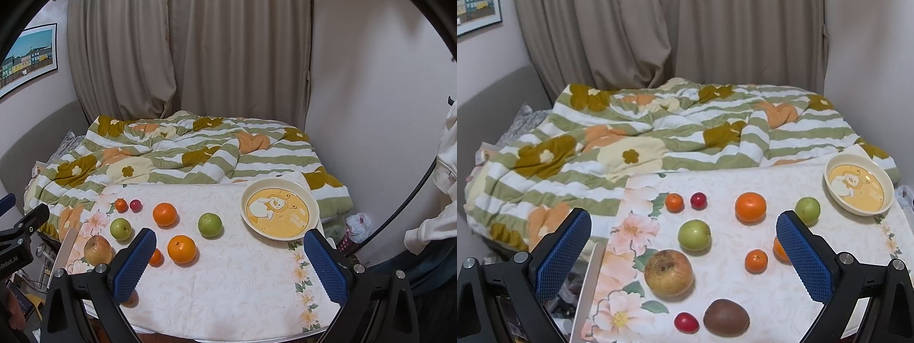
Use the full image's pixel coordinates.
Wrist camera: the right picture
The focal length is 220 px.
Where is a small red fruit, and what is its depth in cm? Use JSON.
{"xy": [685, 323], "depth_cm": 22.7}
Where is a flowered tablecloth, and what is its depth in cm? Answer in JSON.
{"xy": [736, 290], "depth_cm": 28.0}
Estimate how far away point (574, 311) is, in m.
0.562
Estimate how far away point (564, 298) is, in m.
0.564
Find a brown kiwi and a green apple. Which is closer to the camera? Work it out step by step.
Brown kiwi: pixel (726, 318), depth ≈ 21.5 cm
Green apple: pixel (694, 235), depth ≈ 32.8 cm
Depths: 21.5 < 32.8
Closer to the camera: brown kiwi
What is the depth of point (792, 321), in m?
0.216
